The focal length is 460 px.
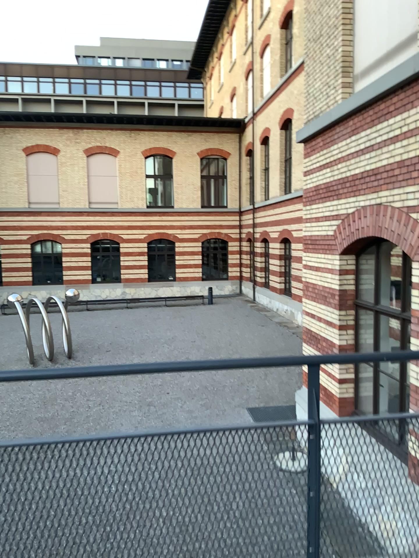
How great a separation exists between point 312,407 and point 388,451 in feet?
1.03

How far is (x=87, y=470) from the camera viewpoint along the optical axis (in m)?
1.40

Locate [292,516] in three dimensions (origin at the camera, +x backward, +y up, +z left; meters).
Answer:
(-1.52, -0.80, -0.28)

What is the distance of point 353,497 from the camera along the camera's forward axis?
5.06 feet

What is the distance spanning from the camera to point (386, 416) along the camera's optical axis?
5.02 ft

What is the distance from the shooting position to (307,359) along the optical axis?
1.47 meters

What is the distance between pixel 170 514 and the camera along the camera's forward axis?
145 cm

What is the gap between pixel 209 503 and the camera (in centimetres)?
147

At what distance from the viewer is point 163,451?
4.72 ft

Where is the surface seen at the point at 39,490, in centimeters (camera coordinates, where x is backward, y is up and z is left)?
(-139, -65, 51)

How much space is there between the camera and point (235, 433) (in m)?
1.47

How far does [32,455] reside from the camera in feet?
4.53

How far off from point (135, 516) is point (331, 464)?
652mm

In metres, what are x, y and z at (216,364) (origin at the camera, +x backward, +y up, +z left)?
(-1.33, -0.26, -0.02)
